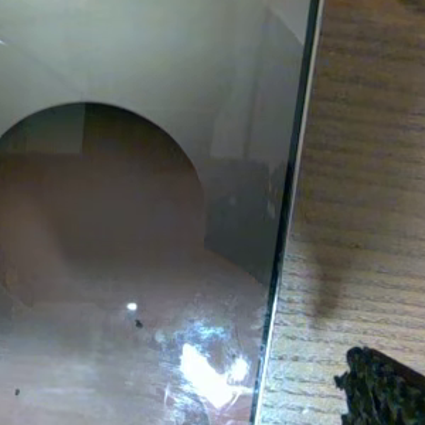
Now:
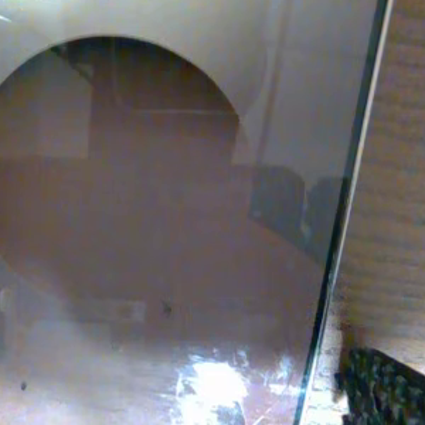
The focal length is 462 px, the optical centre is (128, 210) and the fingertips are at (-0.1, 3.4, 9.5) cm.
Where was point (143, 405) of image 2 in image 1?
[121, 406]
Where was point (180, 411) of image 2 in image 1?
[152, 411]
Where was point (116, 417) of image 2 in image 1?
[98, 416]
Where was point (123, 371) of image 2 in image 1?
[103, 377]
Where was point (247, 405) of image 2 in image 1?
[209, 405]
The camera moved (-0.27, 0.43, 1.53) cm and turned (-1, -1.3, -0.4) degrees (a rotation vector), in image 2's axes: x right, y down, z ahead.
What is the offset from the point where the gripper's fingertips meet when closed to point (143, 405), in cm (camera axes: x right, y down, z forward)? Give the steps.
Match in image 1: (121, 406)
Lens distortion: small
With the camera's turn undone = (121, 406) rotated by (1, 1.3, 0.4) degrees = (130, 397)
Disparity in x = 130 - 143 = -13 px
Pixels from centre = 130 - 128 = 2 px
Depth = (focal length * move right - pixels from centre * move ahead) / disparity = (462 * (-0.27) - 2 * 1.53) / (-13) = (-124.74 - 3.06) / (-13) = -127.8 / (-13) = 9.8 cm
Right of the camera = (x - centre x) * depth / focal length = (143 - 128) * 9.8 / 462 = 0.3 cm
Down from the camera = (y - centre y) * depth / focal length = (405 - 210) * 9.8 / 462 = 4.1 cm
Offset = (right, down, depth) - fingertips = (0.3, 4.1, 9.8) - (-0.1, 3.4, 9.5) = (0.4, 0.7, 0.3) cm
Would closing now pinch that exact spot? yes
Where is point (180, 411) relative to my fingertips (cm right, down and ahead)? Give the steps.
Match in image 1: (152, 411)
Lens distortion: small
With the camera's turn undone = (152, 411) rotated by (1, 1.3, 0.4) degrees = (161, 402)
Disparity in x = 161 - 180 = -19 px
Pixels from centre = 161 - 128 = 33 px
Depth = (focal length * move right - pixels from centre * move ahead) / disparity = (462 * (-0.27) - 33 * 1.53) / (-19) = (-124.74 - 50.49) / (-19) = -175.23 / (-19) = 9.2 cm
Right of the camera = (x - centre x) * depth / focal length = (180 - 128) * 9.2 / 462 = 1.0 cm
Down from the camera = (y - centre y) * depth / focal length = (411 - 210) * 9.2 / 462 = 4.0 cm
Offset = (right, down, depth) - fingertips = (1.0, 4.0, 9.2) - (-0.1, 3.4, 9.5) = (1.1, 0.6, -0.3) cm
Would closing now pinch that exact spot? yes
